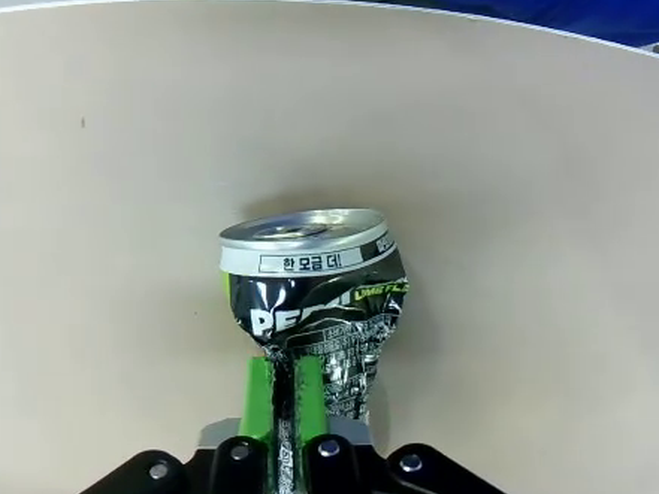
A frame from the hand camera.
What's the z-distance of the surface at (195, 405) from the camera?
About 214 mm.
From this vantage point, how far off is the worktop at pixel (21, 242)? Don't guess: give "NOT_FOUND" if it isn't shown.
I'd say 197 mm.
